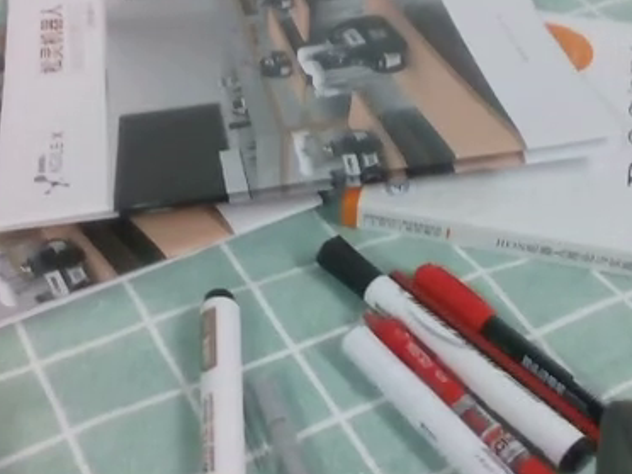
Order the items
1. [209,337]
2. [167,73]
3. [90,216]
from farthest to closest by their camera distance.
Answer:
[167,73]
[90,216]
[209,337]

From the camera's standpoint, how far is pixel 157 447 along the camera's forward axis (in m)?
0.385

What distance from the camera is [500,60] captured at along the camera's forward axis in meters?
0.531

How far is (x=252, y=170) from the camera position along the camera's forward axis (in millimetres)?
467

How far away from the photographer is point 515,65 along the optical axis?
528 millimetres

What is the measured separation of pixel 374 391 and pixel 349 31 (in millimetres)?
224

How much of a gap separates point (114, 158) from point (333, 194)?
102mm

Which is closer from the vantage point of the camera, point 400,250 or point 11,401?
point 11,401

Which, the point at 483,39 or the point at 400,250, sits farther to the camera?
the point at 483,39

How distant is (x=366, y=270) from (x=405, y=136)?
80 millimetres

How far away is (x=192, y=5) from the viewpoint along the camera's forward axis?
0.571m

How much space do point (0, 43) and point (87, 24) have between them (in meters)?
0.046

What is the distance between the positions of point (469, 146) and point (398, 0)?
0.441 ft

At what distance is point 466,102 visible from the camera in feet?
1.653

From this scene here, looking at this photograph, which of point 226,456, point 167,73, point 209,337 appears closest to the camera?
point 226,456

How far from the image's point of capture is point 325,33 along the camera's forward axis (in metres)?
0.550

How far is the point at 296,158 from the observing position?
47.2 centimetres

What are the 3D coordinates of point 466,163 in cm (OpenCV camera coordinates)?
(6.9, -3.4, 47.3)

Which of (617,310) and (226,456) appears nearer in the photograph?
(226,456)

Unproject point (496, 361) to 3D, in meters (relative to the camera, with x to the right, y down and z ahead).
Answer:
(0.072, 0.049, 0.406)

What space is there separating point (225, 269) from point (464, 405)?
0.126 m

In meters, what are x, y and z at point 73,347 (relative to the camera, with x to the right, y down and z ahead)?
(-0.098, 0.045, 0.418)

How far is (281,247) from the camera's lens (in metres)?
0.463
